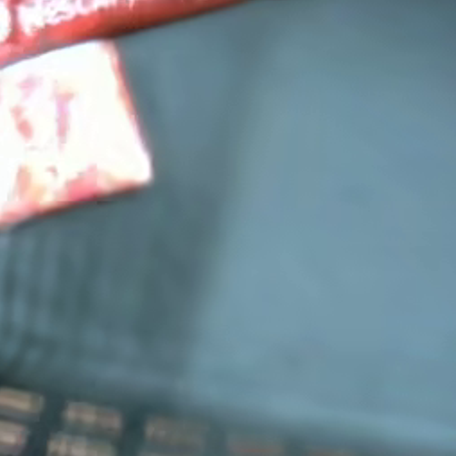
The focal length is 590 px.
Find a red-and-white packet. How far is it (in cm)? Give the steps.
Pixel: (35, 121)
Edge pixels: (18, 63), (60, 206)
Size in the image = √((60 − 18)² + (206 − 63)²) = 149 px
Actual size ≈ 5.3 cm
Distance = focal length × actual size ÷ size in the image = 590 × 5.3 ÷ 149 = 21.0 cm
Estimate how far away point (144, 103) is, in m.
0.240
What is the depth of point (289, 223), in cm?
25.3
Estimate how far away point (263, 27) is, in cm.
23.2
